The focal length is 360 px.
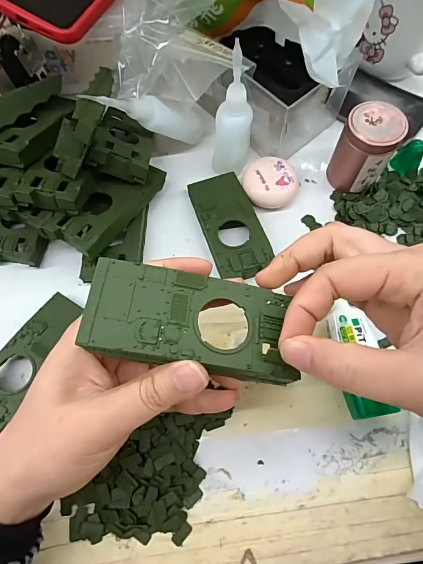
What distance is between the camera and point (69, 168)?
26.8cm

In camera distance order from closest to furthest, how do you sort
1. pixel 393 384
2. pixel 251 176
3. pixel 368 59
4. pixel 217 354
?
pixel 393 384, pixel 217 354, pixel 251 176, pixel 368 59

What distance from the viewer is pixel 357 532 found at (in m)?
0.23

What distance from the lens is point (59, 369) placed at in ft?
0.57

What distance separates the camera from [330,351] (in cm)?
15.3

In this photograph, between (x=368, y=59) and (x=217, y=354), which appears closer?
(x=217, y=354)

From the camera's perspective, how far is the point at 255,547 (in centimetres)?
23.3

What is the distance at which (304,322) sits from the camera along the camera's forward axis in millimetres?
171

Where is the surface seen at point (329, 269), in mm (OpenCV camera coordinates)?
(55, -6, 169)

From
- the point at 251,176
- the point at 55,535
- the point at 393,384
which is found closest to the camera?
the point at 393,384

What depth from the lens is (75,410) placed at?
0.540ft

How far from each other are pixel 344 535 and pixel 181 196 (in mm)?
286

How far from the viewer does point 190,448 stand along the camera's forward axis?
0.25 m

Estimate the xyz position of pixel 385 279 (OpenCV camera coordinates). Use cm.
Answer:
(7.5, -0.1, 15.6)

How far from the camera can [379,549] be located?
23.0 cm

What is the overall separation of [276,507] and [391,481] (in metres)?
0.08

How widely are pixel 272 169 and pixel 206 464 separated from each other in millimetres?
240

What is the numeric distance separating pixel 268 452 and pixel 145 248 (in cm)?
18.7

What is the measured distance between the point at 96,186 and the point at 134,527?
9.77 inches

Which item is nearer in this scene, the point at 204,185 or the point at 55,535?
the point at 55,535

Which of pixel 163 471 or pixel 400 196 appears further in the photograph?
pixel 400 196

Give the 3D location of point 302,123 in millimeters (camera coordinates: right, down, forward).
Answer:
(90, -156, 358)

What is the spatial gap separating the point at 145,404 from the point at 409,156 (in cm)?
31.3
